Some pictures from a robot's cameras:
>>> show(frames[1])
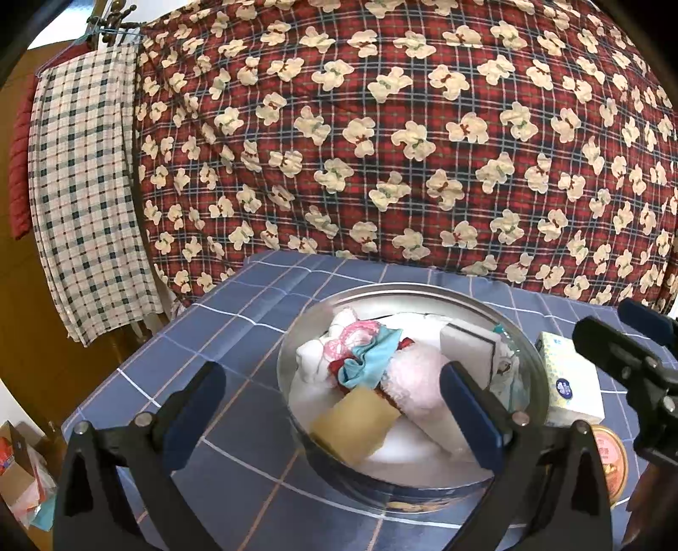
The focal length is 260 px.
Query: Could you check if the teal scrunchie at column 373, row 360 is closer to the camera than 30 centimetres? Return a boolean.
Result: True
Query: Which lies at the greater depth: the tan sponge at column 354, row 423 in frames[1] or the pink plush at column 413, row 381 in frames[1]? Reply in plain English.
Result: Given the tan sponge at column 354, row 423 in frames[1] and the pink plush at column 413, row 381 in frames[1], the farther one from the lens is the pink plush.
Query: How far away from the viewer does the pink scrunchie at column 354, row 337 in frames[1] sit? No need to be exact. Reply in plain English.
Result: The camera is separated from the pink scrunchie at column 354, row 337 in frames[1] by 27 centimetres.
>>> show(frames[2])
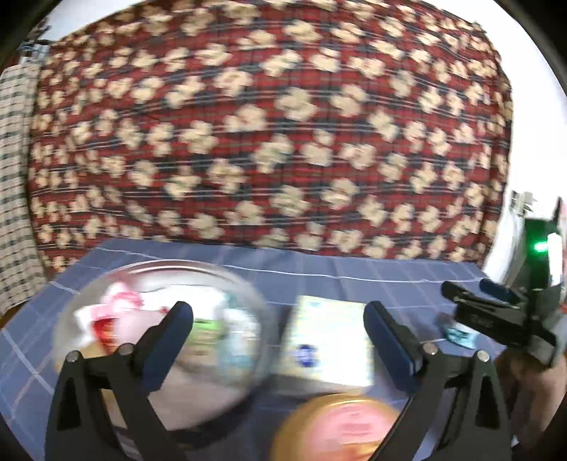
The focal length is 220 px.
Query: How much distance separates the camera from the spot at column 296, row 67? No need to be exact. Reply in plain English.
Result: Along the camera's viewing axis, the spot at column 296, row 67 is 34 centimetres out.
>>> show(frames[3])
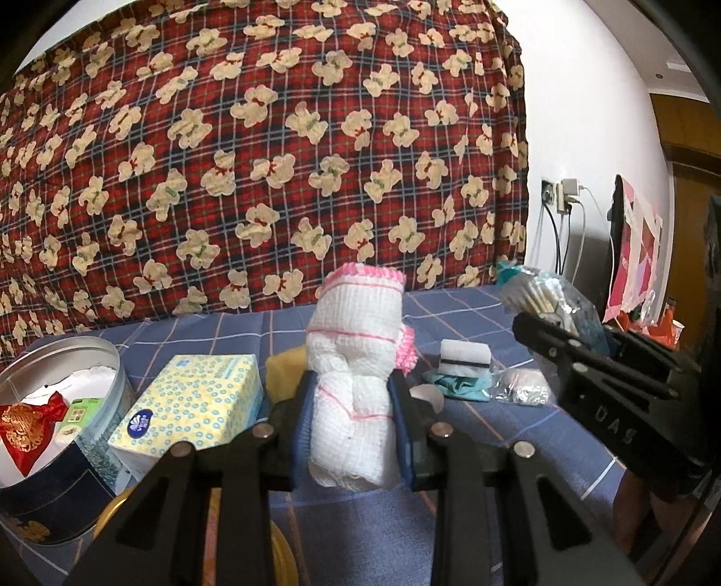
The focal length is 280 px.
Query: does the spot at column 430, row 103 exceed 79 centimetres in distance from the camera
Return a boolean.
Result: False
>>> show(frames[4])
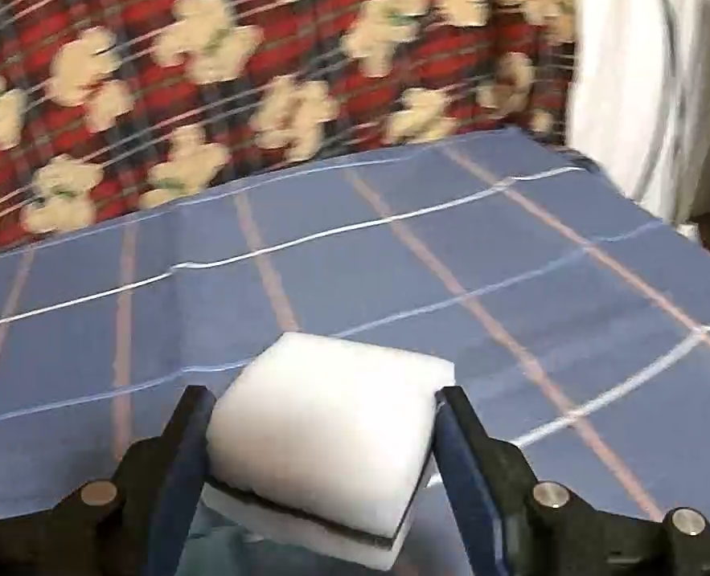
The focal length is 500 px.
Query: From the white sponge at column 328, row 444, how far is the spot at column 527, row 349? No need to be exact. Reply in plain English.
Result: The estimated distance from the spot at column 527, row 349 to the white sponge at column 328, row 444 is 14 centimetres.
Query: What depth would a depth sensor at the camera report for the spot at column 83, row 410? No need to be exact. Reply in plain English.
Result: From where the picture was taken, the spot at column 83, row 410 is about 20 centimetres away.
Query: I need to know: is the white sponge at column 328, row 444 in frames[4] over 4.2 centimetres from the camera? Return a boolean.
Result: True
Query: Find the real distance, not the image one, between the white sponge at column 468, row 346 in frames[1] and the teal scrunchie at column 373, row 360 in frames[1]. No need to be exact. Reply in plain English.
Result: From the white sponge at column 468, row 346 in frames[1] to the teal scrunchie at column 373, row 360 in frames[1] it is 9 centimetres.
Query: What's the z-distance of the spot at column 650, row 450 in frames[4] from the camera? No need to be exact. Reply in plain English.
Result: The spot at column 650, row 450 in frames[4] lies at roughly 16 centimetres from the camera.
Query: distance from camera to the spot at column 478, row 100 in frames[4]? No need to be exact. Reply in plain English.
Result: The spot at column 478, row 100 in frames[4] appears at a camera distance of 44 centimetres.
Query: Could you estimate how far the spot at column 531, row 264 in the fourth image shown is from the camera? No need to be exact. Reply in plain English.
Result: In camera coordinates, the spot at column 531, row 264 in the fourth image shown has a depth of 27 centimetres.
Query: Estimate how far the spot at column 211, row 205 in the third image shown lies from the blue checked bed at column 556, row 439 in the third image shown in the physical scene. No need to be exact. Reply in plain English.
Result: The blue checked bed at column 556, row 439 in the third image shown and the spot at column 211, row 205 in the third image shown are 54 centimetres apart.
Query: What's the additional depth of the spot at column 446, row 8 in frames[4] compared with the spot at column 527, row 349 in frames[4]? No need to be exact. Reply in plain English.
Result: Measured from the camera, the spot at column 446, row 8 in frames[4] sits behind the spot at column 527, row 349 in frames[4] by 16 centimetres.
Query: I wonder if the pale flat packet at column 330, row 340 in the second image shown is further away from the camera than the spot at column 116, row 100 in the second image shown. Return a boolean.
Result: False
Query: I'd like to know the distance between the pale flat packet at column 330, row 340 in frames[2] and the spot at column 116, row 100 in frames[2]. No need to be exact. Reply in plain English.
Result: The pale flat packet at column 330, row 340 in frames[2] and the spot at column 116, row 100 in frames[2] are 65 centimetres apart.
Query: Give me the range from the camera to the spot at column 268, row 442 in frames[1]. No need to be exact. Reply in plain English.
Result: The camera sees the spot at column 268, row 442 in frames[1] at a depth of 21 centimetres.
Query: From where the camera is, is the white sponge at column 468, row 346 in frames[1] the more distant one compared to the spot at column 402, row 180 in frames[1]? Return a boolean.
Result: False
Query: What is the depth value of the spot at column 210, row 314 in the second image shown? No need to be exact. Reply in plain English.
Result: In camera coordinates, the spot at column 210, row 314 in the second image shown has a depth of 29 centimetres.
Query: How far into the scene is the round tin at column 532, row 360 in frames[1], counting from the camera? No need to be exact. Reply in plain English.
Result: The camera is separated from the round tin at column 532, row 360 in frames[1] by 21 centimetres.
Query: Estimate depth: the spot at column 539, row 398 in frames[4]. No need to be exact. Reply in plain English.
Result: The depth of the spot at column 539, row 398 in frames[4] is 19 centimetres.
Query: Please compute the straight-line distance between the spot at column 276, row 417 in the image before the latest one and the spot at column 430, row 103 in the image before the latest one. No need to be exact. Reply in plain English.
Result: The distance separating the spot at column 276, row 417 in the image before the latest one and the spot at column 430, row 103 in the image before the latest one is roughly 60 centimetres.
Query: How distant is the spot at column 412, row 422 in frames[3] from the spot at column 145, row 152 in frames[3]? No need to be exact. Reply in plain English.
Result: The spot at column 412, row 422 in frames[3] lies at a distance from the spot at column 145, row 152 in frames[3] of about 51 centimetres.
